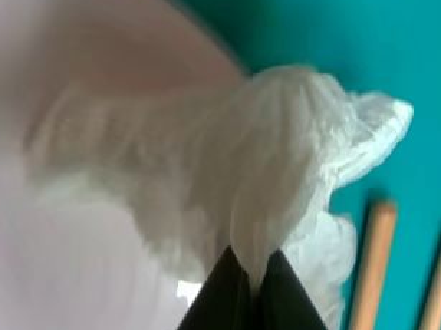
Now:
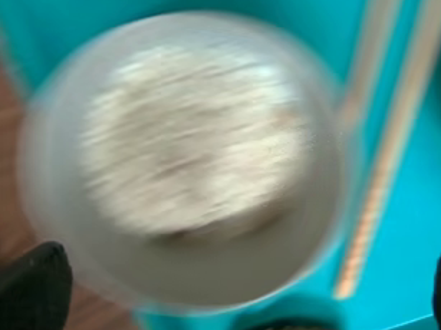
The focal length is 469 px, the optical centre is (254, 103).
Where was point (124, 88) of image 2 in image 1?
out of view
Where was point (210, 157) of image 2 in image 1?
out of view
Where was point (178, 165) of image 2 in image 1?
out of view
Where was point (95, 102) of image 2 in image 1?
out of view
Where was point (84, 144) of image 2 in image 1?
out of view
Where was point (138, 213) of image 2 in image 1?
out of view
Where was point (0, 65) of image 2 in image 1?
out of view
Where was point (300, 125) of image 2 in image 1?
out of view
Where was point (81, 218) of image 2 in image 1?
out of view
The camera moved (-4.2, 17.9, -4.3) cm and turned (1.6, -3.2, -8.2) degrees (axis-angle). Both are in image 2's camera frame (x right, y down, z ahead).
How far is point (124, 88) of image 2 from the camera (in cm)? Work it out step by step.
Same point in image 1: out of view, so can't triangulate
Estimated depth ≈ 18.5 cm
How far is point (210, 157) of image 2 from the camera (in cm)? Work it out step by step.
Same point in image 1: out of view, so can't triangulate
Estimated depth ≈ 20.1 cm
